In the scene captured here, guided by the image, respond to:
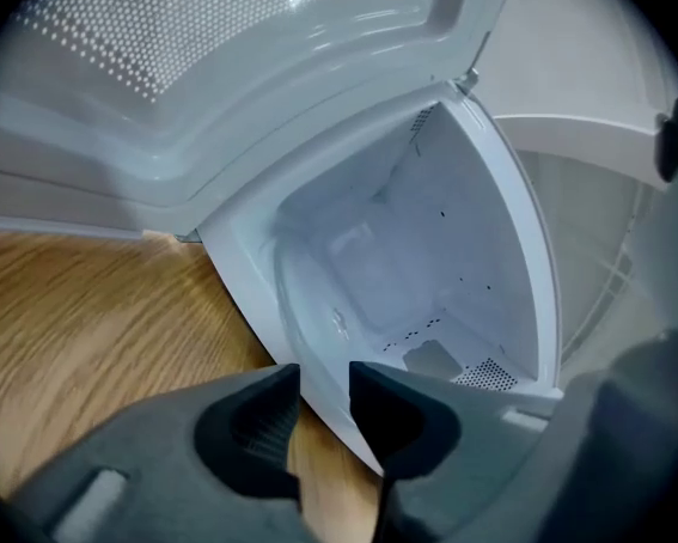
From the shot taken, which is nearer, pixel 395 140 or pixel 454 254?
pixel 395 140

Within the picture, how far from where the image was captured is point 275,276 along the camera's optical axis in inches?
5.31

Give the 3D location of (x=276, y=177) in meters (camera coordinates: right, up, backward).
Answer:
(-0.039, 0.060, -0.104)

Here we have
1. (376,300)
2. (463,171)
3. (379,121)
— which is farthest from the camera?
(376,300)

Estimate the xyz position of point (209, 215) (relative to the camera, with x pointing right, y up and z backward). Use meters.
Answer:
(-0.084, 0.038, -0.100)

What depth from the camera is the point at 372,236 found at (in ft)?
1.210

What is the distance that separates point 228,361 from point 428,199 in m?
0.268

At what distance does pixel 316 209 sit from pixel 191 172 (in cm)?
23.9

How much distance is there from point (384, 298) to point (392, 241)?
12.5 centimetres

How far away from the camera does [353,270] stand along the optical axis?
1.268 feet

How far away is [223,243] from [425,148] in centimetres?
19.3

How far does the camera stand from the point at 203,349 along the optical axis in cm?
8.9

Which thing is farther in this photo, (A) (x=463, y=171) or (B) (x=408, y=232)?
(B) (x=408, y=232)

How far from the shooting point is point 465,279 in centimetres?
24.2

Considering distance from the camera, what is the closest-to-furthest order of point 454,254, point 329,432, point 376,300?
1. point 329,432
2. point 454,254
3. point 376,300

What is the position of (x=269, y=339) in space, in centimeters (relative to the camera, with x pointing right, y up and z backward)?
(-4.8, -4.7, -11.6)

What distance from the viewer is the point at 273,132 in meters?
0.072

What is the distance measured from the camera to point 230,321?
0.124 metres

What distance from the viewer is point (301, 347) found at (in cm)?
12.5

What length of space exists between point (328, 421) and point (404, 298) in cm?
30.8

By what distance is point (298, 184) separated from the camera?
0.404ft

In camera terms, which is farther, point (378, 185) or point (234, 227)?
point (378, 185)

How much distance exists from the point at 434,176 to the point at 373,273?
244 millimetres
